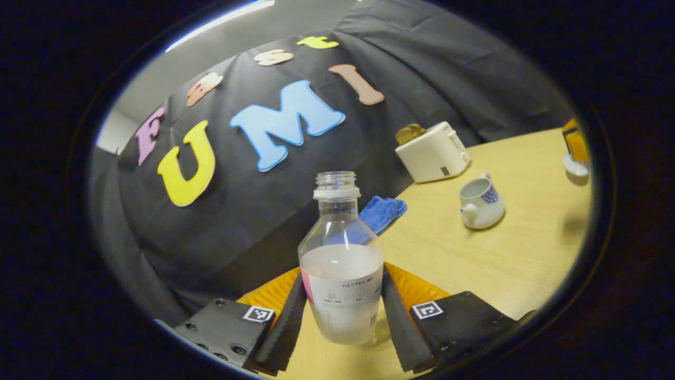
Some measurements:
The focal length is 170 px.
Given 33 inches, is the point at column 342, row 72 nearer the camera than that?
Yes
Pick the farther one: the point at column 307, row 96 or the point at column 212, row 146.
The point at column 307, row 96 is farther.
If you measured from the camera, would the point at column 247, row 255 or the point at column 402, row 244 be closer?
Looks like the point at column 402, row 244.
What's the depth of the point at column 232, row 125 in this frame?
About 15.8 inches from the camera.
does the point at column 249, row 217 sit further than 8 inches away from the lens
Yes
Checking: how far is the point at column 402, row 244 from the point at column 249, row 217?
It's about 15.2 inches.
